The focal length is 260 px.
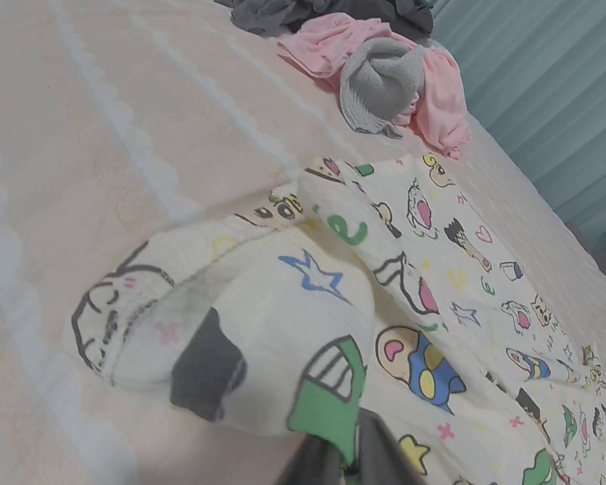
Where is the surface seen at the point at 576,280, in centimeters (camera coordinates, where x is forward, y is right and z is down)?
(45.6, 70.2, 7.8)

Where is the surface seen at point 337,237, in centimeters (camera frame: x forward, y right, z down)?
(11.3, 1.5, -0.2)

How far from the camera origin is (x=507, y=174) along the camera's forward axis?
614mm

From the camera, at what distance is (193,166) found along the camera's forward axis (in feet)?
0.46

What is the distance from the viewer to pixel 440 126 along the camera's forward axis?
0.31 meters

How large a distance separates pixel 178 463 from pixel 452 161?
44.7cm

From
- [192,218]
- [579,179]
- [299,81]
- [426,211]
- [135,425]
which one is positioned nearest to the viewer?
[135,425]

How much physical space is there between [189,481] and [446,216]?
271 millimetres

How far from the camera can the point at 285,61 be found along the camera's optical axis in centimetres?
28.2

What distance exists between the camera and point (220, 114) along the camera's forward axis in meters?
0.18

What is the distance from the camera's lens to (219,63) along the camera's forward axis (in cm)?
21.9

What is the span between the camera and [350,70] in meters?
0.25

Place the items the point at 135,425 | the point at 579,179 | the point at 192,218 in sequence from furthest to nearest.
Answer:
the point at 579,179 > the point at 192,218 > the point at 135,425

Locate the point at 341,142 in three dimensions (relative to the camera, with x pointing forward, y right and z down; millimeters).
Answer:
(225, 32, -87)

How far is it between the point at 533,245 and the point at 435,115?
0.30 m

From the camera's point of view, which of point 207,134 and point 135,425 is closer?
point 135,425

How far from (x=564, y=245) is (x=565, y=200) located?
76.3 centimetres

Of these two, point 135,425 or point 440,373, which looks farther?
point 440,373

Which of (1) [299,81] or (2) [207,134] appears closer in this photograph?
(2) [207,134]

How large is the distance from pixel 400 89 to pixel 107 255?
307 mm

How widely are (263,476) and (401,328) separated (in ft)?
0.29

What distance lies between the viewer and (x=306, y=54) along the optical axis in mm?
270

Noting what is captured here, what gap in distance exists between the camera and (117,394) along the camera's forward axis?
71mm
